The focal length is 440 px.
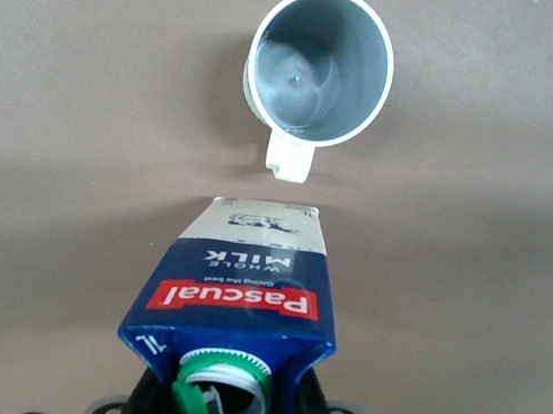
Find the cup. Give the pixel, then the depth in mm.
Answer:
[318, 62], 333 mm

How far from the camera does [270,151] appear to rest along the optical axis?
323mm

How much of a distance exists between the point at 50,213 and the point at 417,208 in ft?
0.974

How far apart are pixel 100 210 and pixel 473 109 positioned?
0.307 metres

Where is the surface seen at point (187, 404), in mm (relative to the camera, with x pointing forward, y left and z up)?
(118, 25, -55)

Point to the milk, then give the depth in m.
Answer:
[233, 291], 0.146 m

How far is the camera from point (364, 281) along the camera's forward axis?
0.379 metres

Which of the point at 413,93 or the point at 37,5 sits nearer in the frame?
the point at 37,5

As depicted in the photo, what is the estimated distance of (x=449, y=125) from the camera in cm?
35.8

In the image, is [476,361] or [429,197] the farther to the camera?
[476,361]

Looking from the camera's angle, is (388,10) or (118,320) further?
(118,320)

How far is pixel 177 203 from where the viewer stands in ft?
1.128

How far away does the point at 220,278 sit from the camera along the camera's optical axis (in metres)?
0.154

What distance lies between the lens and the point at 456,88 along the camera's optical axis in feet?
1.158

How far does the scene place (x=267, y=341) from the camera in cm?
12.6

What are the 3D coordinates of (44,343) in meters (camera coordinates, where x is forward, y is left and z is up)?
(0.355, 0.197, -0.116)

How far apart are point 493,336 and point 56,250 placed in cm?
39.5

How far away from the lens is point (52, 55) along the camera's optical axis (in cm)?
31.1

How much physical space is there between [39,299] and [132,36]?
0.221 m
